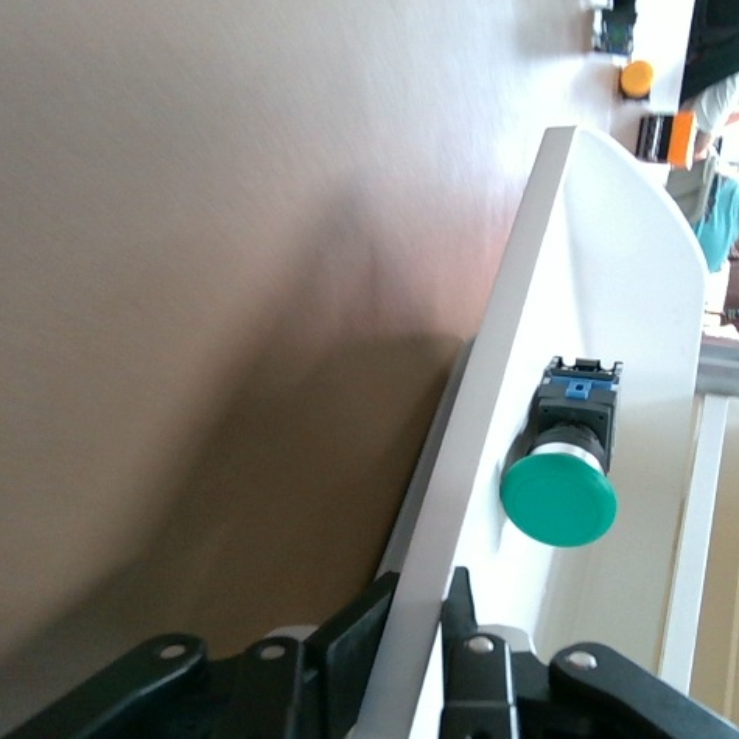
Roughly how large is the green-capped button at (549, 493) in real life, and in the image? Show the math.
Real size ~ 3.7 cm
Edges: (510, 467), (606, 531)
Size in pixels = sqrt((606 - 510)**2 + (531 - 467)**2) = 115 px
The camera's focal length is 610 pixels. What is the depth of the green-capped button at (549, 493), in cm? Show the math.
Distance from the camera = focal length * real size / size in pixels = 610 * 3.7 / 115 = 19.6 cm
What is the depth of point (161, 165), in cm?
15.7
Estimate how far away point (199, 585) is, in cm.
19.8
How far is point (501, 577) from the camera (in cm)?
23.3
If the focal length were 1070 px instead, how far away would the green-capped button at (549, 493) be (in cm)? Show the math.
Distance from the camera = focal length * real size / size in pixels = 1070 * 3.7 / 115 = 34.4 cm
